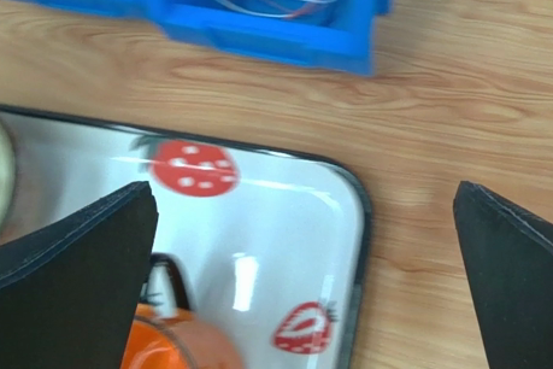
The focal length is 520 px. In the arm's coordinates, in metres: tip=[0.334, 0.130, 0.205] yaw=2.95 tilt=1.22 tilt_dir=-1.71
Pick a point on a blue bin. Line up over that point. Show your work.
Blue bin: pixel (321, 40)
Going straight down, the gripper lands at: (353, 262)
Error right in the image ~ -0.012 m
Error up in the image ~ 0.130 m
Image right, in the arm's axes = (cos(yaw), sin(yaw)) = (cos(2.95), sin(2.95)) = (-0.982, 0.190)
Image up, in the arm's axes = (-sin(yaw), cos(yaw)) = (-0.190, -0.982)
Move = error right * image right + error up * image up = -0.012 * (-0.982, 0.190) + 0.130 * (-0.190, -0.982) = (-0.013, -0.130) m
New position = tip + move = (0.334, 0.130) + (-0.013, -0.130) = (0.321, 0.000) m
Distance to move = sqrt((-0.013)**2 + (-0.130)**2) = 0.131 m
Already lined up (within 0.02 m)? 0.131 >= 0.02, so no
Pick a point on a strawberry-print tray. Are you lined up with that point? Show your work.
Strawberry-print tray: pixel (264, 206)
Going straight down, the gripper lands at: (353, 262)
Error right in the image ~ -0.058 m
Error up in the image ~ 0.039 m
Image right, in the arm's axes = (cos(yaw), sin(yaw)) = (cos(2.95), sin(2.95)) = (-0.982, 0.190)
Image up, in the arm's axes = (-sin(yaw), cos(yaw)) = (-0.190, -0.982)
Move = error right * image right + error up * image up = -0.058 * (-0.982, 0.190) + 0.039 * (-0.190, -0.982) = (0.050, -0.049) m
New position = tip + move = (0.334, 0.130) + (0.050, -0.049) = (0.384, 0.081) m
Distance to move = sqrt(0.050**2 + (-0.049)**2) = 0.070 m
Lined up (within 0.02 m)? 0.070 >= 0.02, so no
